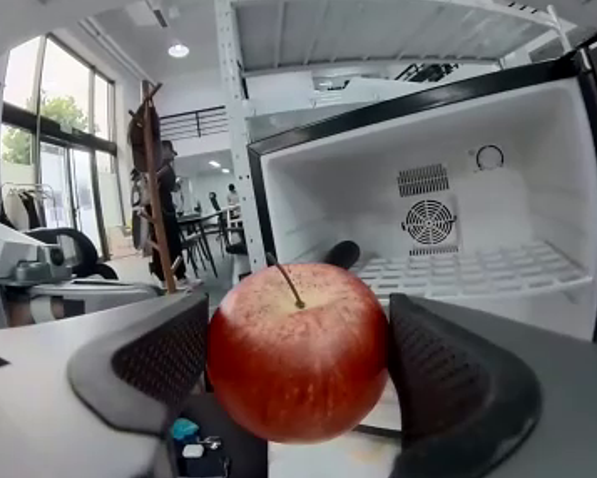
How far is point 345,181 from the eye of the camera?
0.476 meters

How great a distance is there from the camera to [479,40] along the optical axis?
101.3 centimetres

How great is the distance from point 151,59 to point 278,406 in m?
7.266

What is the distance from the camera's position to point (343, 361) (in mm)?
84

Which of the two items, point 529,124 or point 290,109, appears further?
point 290,109

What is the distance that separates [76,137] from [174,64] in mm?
3179

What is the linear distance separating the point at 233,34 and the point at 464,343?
2.865ft

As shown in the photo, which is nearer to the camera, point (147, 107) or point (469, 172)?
point (469, 172)

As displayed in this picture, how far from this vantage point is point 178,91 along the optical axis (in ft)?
18.423

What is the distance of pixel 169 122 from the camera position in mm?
5876

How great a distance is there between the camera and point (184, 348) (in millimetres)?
81

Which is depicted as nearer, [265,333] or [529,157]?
[265,333]

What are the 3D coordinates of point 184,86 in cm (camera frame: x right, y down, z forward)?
(-313.0, -397.2, 559.4)

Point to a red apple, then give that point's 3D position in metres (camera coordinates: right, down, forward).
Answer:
(300,350), at (0.001, 0.037, 0.084)

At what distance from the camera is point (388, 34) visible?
0.930m

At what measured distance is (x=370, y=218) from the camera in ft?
1.569

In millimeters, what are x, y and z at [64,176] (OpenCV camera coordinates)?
(-4288, -878, 3551)

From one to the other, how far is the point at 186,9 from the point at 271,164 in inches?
214.29
